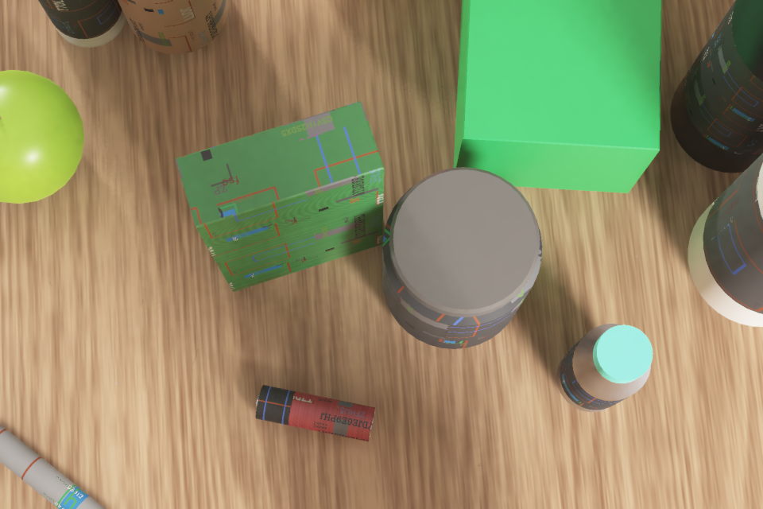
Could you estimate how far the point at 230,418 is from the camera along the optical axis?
80.9 cm

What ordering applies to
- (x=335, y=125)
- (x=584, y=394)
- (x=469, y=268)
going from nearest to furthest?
(x=335, y=125), (x=469, y=268), (x=584, y=394)

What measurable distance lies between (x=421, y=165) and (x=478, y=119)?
101 millimetres

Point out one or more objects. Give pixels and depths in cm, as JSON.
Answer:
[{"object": "battery", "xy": [315, 413], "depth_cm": 78.9}, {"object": "box", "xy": [288, 196], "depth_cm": 65.7}]

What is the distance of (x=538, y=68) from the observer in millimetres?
756

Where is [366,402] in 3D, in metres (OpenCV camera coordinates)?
(-0.009, 0.091, 0.811)

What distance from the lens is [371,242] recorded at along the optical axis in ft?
2.674

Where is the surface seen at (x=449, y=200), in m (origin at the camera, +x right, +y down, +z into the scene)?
(0.037, -0.029, 0.718)

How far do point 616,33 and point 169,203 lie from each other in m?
0.296

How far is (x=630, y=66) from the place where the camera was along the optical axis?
29.78 inches

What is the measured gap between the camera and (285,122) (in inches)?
33.43

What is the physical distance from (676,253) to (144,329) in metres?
0.338

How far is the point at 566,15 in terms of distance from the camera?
0.763 m

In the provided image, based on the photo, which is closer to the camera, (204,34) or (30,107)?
(30,107)

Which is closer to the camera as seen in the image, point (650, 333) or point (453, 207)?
point (453, 207)

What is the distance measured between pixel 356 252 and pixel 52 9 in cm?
23.8

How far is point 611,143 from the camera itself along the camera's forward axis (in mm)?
747

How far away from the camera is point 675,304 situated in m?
0.825
